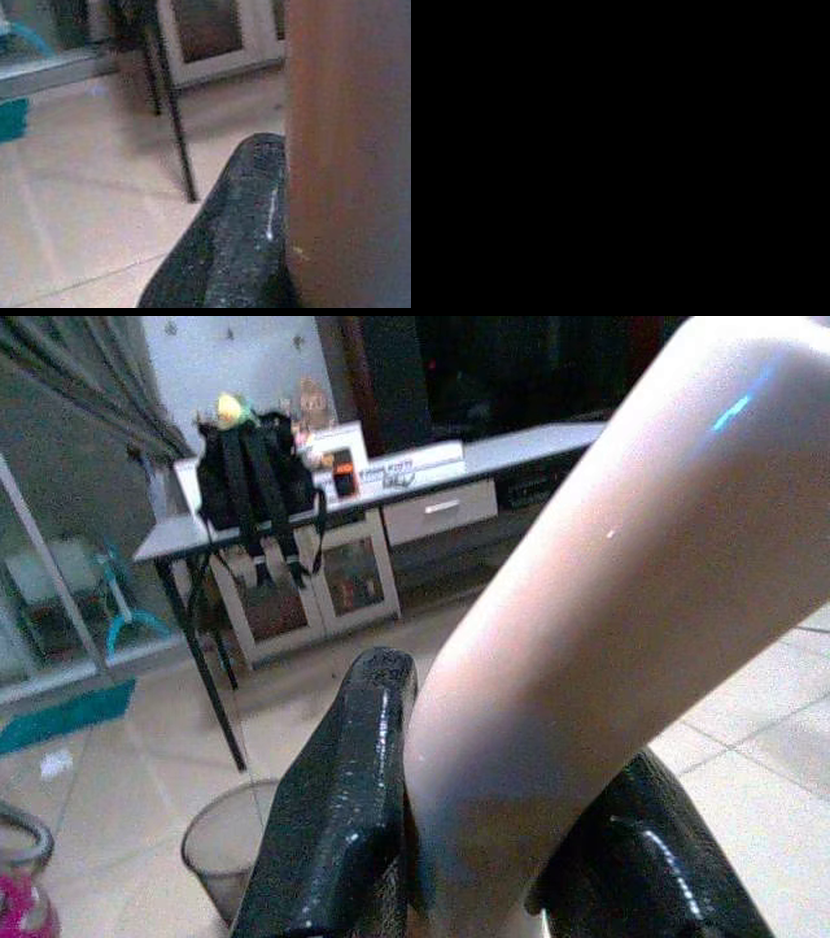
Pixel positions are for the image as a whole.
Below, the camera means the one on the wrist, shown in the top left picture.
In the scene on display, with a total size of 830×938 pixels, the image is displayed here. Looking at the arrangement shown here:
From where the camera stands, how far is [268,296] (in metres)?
0.058

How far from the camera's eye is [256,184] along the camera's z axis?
2.77 inches

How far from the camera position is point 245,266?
60 mm

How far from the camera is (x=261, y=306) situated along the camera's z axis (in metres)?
0.057

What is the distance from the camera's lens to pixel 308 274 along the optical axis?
62mm

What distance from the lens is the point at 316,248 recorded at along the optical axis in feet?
0.195

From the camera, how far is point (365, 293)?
58mm

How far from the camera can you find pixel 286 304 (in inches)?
2.36

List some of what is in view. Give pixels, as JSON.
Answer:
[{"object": "handle", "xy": [391, 47]}]
